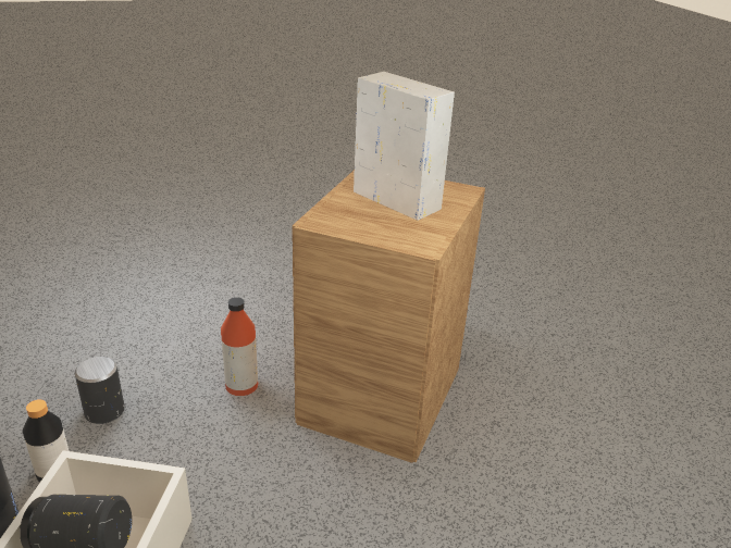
**How much farther from the viewer is the box at pixel (401, 142) than the jar at pixel (76, 522) in feet?**
0.6

**How far does the camera sit from the can at pixel (100, 389) in feet?**
4.1

**quick q: the spot at pixel (26, 391) farther from cam than the spot at pixel (605, 209)? (yes/no)**
no

**Quick one: depth of the spot at pixel (618, 464) in feet?**
4.1

**am i right that the spot at pixel (342, 198) is further from camera than the spot at pixel (284, 378)
(yes/no)**
no

